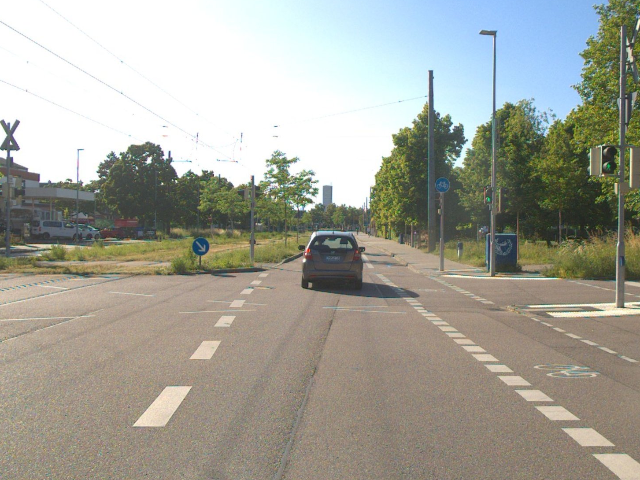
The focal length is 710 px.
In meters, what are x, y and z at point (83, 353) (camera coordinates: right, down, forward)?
(-2.98, 1.36, 9.15)

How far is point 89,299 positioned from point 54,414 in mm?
9922

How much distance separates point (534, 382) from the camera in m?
7.30

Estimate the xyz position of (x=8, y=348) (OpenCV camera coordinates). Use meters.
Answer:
(-3.99, 1.33, 9.40)

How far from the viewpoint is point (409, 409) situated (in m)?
6.28

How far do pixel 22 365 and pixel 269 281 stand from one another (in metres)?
14.0

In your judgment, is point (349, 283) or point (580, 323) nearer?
point (580, 323)

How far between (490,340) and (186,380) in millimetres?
4710

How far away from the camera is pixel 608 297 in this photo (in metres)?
16.6

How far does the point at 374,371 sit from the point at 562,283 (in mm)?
14710

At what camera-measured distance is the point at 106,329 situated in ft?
37.3

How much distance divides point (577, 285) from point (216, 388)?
15.4 metres

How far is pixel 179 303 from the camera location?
15229 mm

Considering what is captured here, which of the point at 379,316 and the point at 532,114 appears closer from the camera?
the point at 379,316

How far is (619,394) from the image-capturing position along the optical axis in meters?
6.73

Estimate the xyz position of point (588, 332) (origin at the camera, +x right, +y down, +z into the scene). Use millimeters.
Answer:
(4252, 1396, 11043)

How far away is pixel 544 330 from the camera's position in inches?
449

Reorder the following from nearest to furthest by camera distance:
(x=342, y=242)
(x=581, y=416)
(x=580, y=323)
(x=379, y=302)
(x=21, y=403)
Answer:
(x=581, y=416) < (x=21, y=403) < (x=580, y=323) < (x=379, y=302) < (x=342, y=242)

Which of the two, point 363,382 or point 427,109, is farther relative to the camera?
point 427,109

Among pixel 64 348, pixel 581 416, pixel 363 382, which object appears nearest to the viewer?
pixel 581 416

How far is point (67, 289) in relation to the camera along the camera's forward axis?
711 inches

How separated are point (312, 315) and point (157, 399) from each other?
687 cm

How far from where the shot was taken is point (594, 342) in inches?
396
